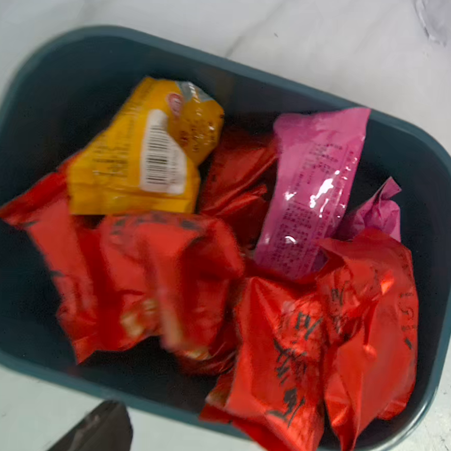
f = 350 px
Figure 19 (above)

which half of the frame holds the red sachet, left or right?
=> Right
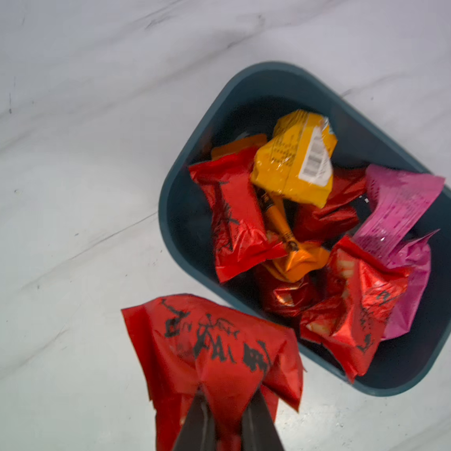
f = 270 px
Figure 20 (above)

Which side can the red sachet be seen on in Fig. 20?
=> Right
